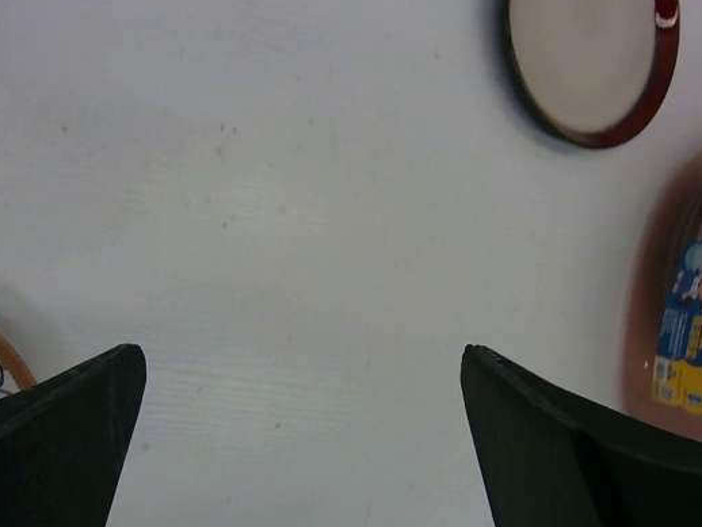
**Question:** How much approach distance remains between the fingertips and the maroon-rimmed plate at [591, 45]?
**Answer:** about 0.358 m

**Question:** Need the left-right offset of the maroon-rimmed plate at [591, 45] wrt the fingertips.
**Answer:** right: 0.231 m

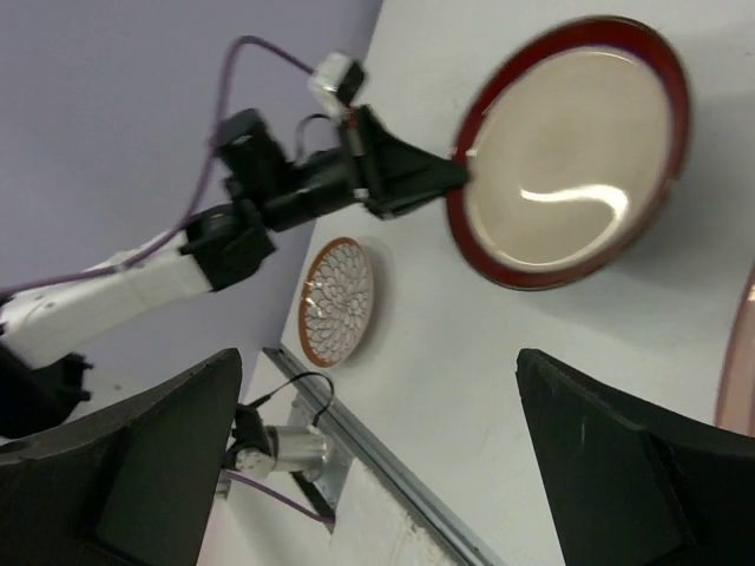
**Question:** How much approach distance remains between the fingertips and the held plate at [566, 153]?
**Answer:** about 0.222 m

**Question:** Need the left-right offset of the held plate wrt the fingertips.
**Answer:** right: 0.142 m

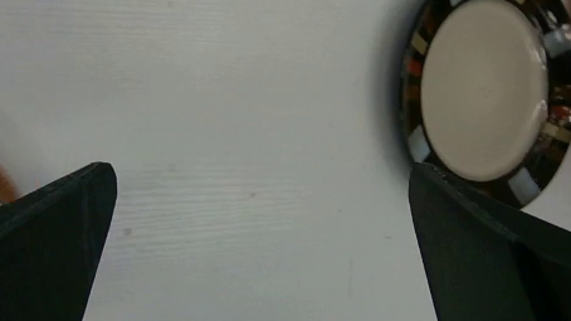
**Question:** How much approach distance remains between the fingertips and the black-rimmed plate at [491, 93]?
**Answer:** about 0.209 m

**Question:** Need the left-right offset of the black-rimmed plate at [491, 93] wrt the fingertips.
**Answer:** right: 0.193 m

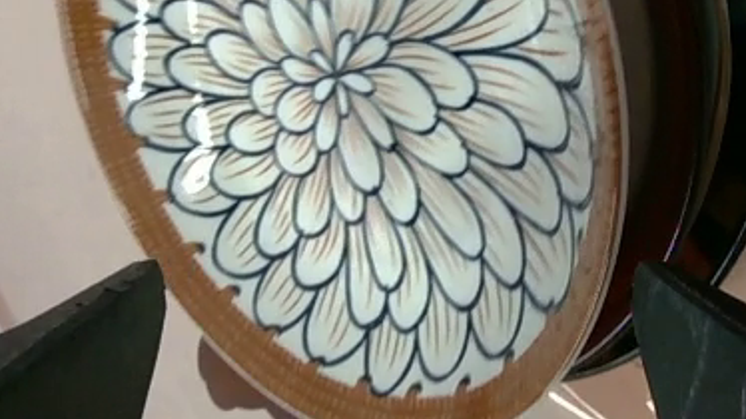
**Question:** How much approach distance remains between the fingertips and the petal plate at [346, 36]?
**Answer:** about 0.087 m

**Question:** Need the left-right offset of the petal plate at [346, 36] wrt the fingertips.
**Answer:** left: 0.013 m

